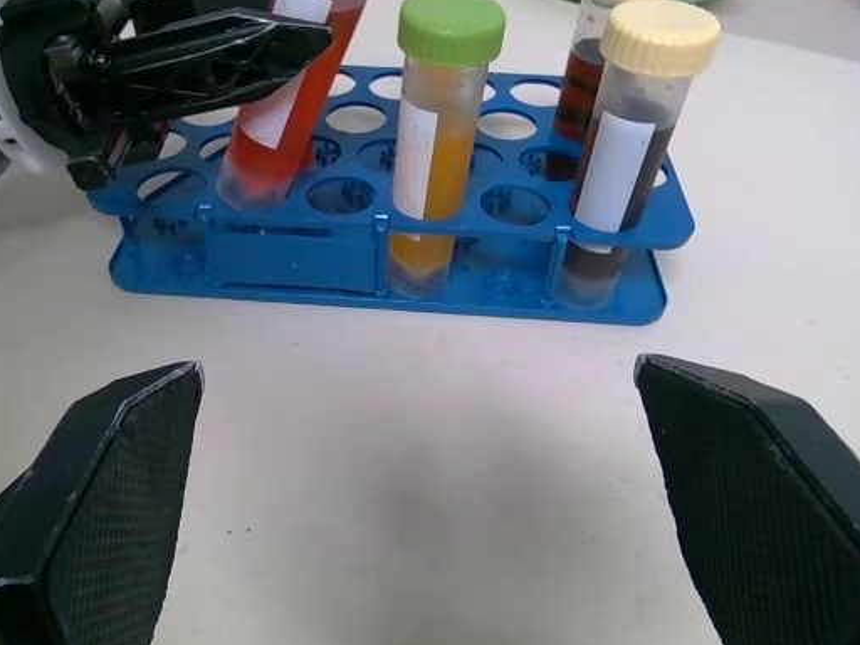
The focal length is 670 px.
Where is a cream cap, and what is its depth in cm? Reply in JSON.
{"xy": [660, 39], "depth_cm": 20.0}
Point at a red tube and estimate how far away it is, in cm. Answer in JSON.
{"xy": [288, 88], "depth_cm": 22.3}
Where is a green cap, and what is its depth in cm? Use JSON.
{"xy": [450, 29], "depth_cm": 19.9}
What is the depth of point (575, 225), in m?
0.25
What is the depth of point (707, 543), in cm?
8.1
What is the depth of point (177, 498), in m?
0.09
